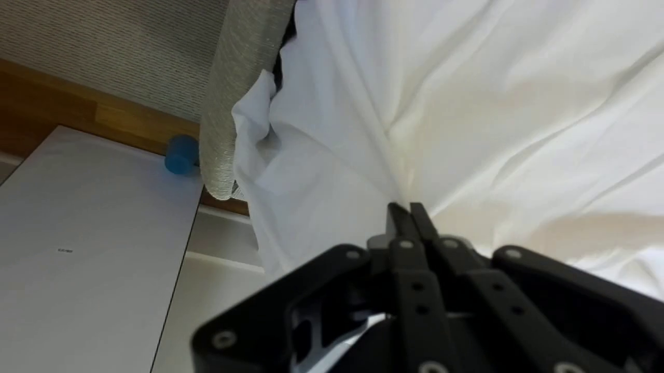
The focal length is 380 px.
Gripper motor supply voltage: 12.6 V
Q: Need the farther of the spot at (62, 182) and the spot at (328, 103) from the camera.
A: The spot at (62, 182).
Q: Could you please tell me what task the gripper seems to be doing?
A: It seems to be handling or arranging a large piece of white fabric.
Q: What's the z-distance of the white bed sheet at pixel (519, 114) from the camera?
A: 22.2 cm.
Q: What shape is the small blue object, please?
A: It looks roughly cylindrical.
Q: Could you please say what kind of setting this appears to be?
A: Indoors, beside upholstered furniture
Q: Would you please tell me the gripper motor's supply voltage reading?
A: The gripper motor's supply voltage reads 12.6 V.
